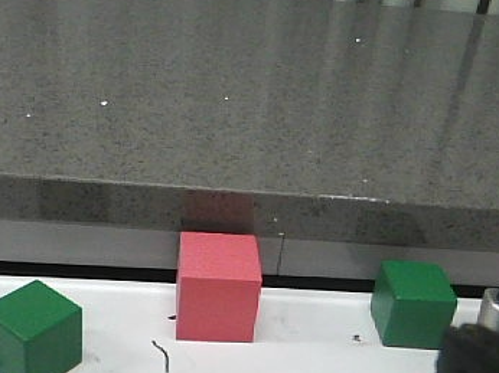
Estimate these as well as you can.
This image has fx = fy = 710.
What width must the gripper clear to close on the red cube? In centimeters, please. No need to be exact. 6
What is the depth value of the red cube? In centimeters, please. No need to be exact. 52
